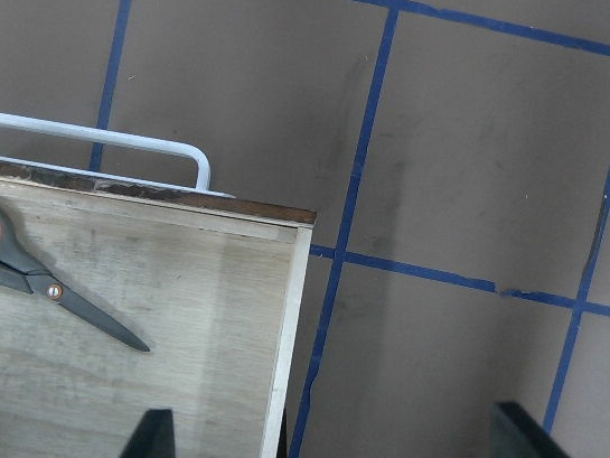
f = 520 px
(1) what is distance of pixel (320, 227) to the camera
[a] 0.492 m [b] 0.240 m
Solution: [a] 0.492 m
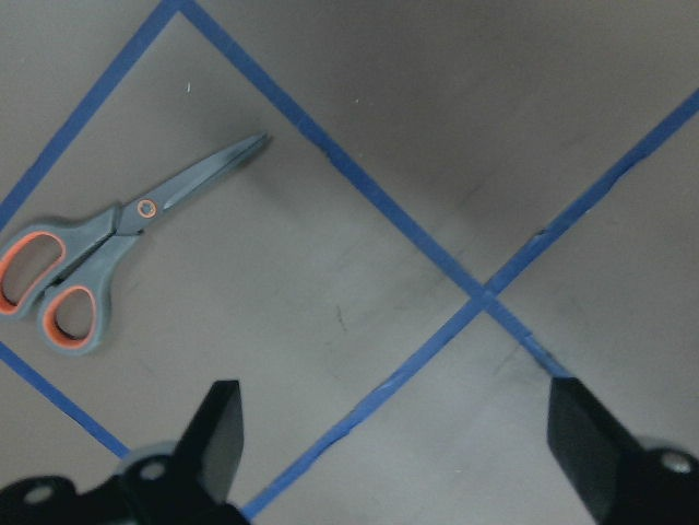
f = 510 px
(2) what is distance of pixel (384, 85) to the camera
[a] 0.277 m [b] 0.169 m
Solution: [a] 0.277 m
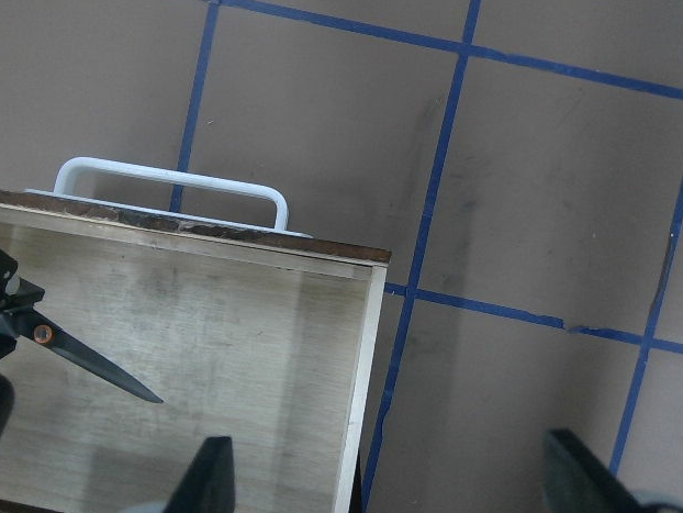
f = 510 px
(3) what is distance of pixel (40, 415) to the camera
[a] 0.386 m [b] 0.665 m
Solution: [a] 0.386 m
